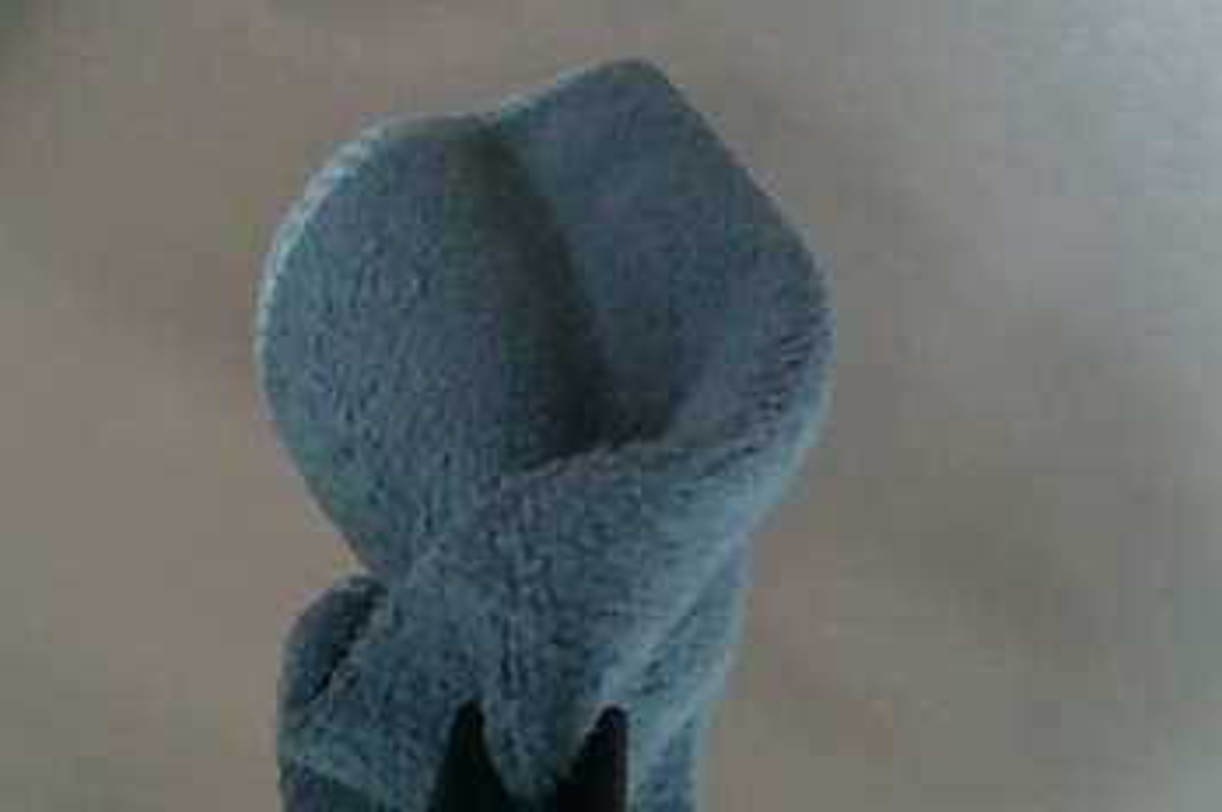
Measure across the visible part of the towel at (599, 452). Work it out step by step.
True size ≈ 6.6 cm
Edge pixels: (295, 461), (806, 447)
Apparent size = √((806 − 295)² + (461 − 447)²) = 511 px
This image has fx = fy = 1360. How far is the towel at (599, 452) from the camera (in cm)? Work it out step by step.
Depth = focal length × true size ÷ apparent size = 1360 × 6.6 ÷ 511 = 17.6 cm
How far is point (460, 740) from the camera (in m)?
0.15
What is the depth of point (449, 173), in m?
0.19
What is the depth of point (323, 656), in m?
0.17
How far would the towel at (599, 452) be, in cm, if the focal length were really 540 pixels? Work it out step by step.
Depth = focal length × true size ÷ apparent size = 540 × 6.6 ÷ 511 = 7.0 cm
